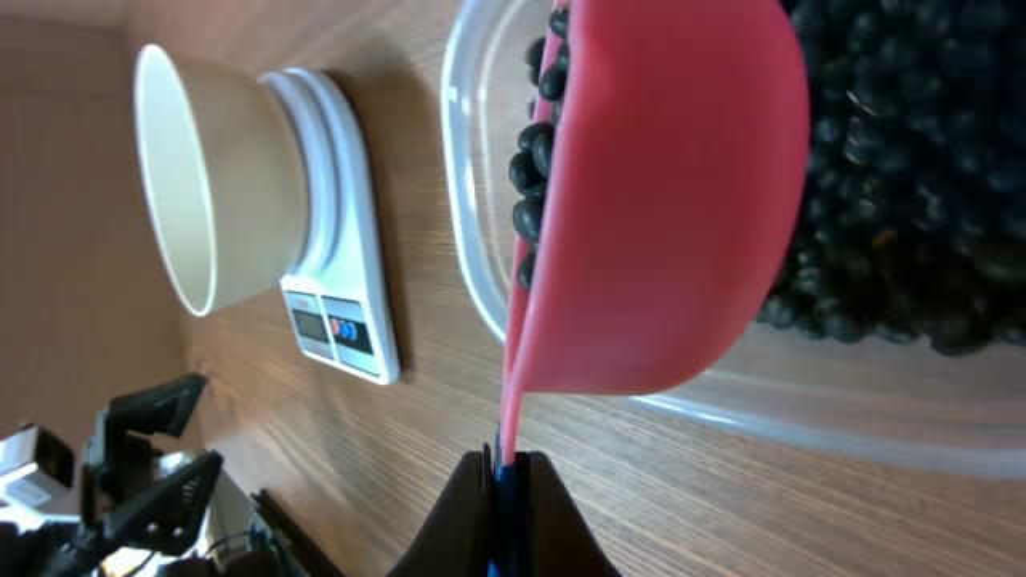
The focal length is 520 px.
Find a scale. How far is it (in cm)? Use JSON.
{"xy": [332, 286], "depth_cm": 37.0}
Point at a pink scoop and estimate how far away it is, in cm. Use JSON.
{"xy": [678, 177], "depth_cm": 6.6}
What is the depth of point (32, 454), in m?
0.357
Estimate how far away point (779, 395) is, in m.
0.176
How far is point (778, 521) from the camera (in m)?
0.185
